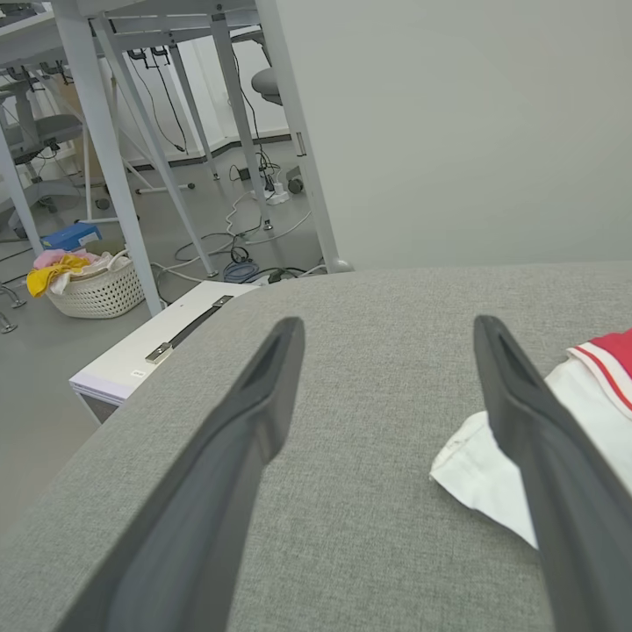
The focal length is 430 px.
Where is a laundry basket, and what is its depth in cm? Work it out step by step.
Position in the image: (104, 295)
Edge pixels: (89, 277), (102, 318)
Apparent span = sqrt((102 - 89)^2 + (318 - 277)^2) = 43 px
True span: about 12.5 cm
Depth = focal length * true span / apparent span = 430 * 12.5 / 43 = 125.0 cm
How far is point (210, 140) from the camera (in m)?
2.833
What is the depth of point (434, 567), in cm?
18.3
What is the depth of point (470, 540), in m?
0.188
